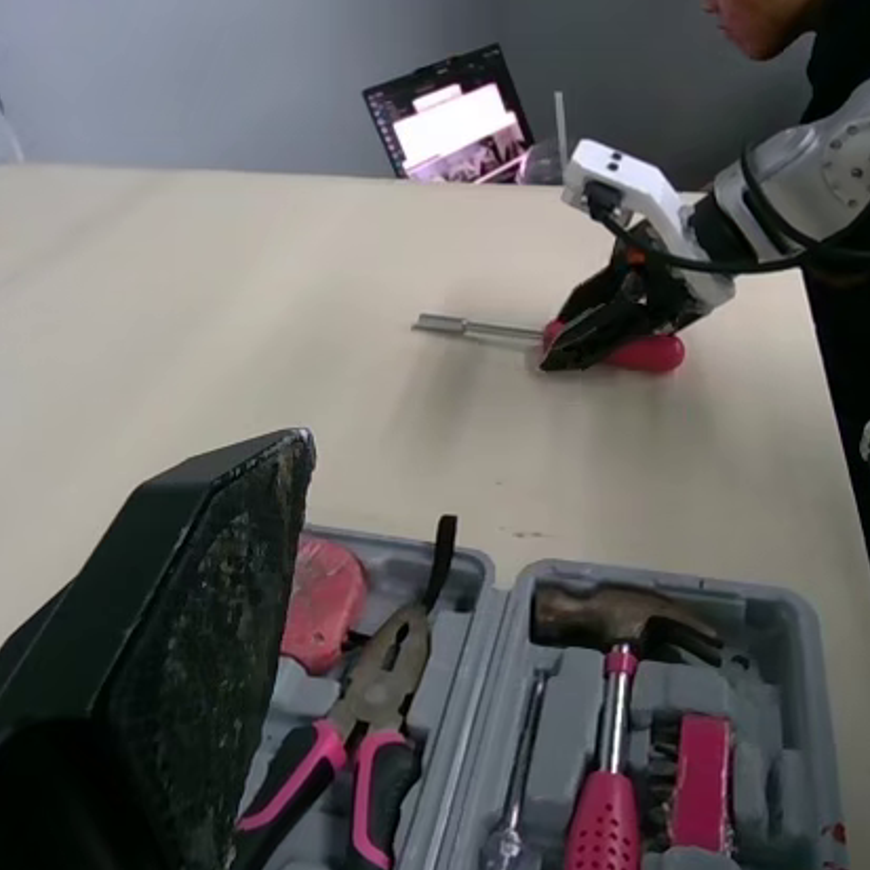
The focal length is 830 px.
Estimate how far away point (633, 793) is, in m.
0.263
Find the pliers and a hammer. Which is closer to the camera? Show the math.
Pliers: at (314, 750), depth ~ 26.8 cm
Hammer: at (614, 618), depth ~ 31.5 cm
Comparison: 26.8 < 31.5
Closer to the camera: pliers
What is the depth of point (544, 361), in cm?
48.5
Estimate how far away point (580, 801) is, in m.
0.260
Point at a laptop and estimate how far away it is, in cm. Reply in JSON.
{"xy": [451, 119], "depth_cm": 109.6}
